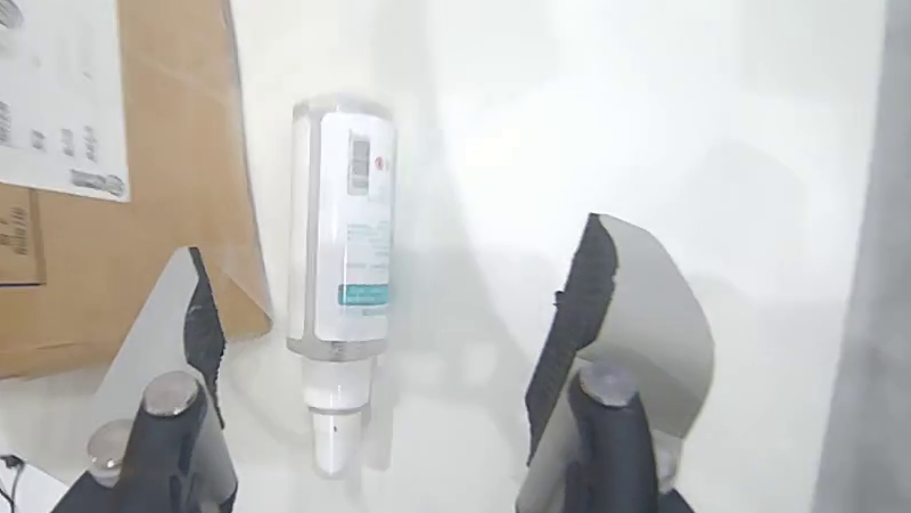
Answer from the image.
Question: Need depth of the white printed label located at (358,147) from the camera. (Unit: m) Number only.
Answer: 0.210

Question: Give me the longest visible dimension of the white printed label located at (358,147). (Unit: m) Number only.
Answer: 0.086

